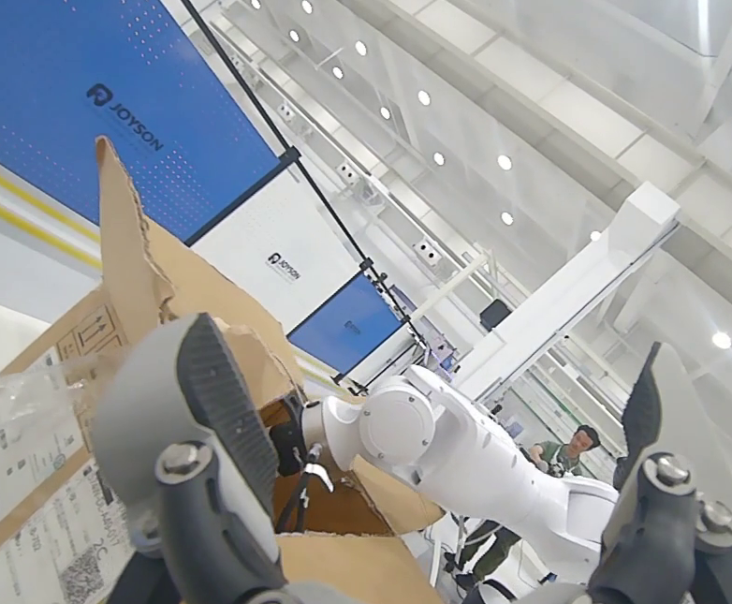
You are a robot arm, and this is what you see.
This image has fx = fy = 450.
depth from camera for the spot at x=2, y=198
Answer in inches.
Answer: Approximately 74.7in
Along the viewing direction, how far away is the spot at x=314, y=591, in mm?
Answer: Approximately 63mm
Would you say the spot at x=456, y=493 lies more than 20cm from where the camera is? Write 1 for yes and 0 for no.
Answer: 1
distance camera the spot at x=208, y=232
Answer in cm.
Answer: Approximately 275.5cm
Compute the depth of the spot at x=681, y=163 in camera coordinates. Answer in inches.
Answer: Approximately 177.9in
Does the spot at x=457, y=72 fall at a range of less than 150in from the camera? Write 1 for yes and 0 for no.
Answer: 0
